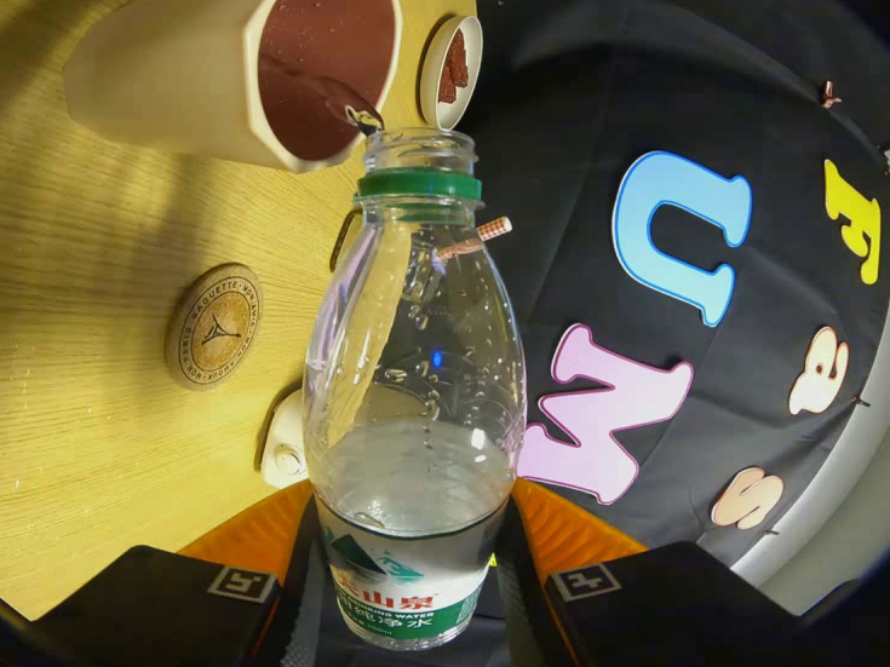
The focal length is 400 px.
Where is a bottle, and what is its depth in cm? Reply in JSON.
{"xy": [414, 381], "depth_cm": 8.6}
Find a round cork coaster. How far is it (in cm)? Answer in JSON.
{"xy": [213, 327], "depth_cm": 24.4}
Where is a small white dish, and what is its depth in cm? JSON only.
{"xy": [453, 69], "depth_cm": 46.0}
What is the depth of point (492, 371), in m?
0.089
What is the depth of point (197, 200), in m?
0.215
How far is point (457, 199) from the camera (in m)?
0.090
